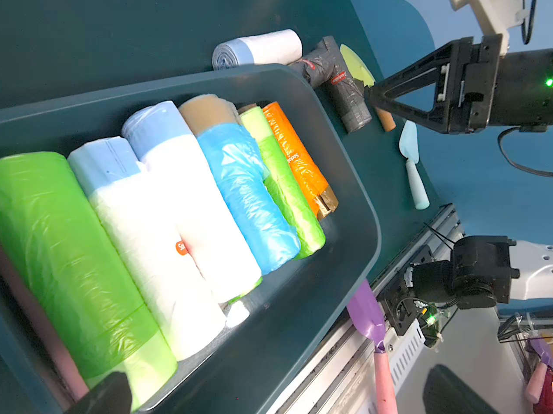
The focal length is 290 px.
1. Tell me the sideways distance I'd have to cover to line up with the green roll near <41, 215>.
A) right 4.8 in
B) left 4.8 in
B) left 4.8 in
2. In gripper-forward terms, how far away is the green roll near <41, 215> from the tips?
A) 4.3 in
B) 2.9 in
B) 2.9 in
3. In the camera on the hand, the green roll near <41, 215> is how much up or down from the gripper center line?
up 0.6 in
